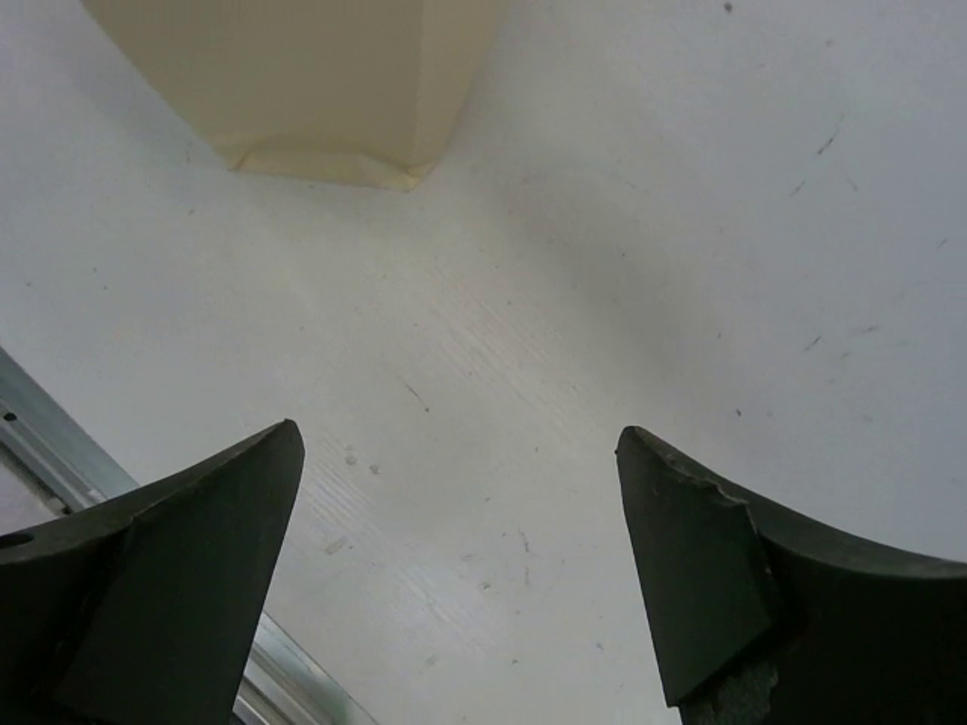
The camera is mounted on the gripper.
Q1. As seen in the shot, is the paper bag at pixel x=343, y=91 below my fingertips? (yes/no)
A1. No.

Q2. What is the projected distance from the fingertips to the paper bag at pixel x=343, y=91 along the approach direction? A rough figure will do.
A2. 0.16 m.

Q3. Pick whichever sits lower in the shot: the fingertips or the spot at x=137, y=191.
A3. The fingertips.

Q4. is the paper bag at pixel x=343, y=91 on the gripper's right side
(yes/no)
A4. No.

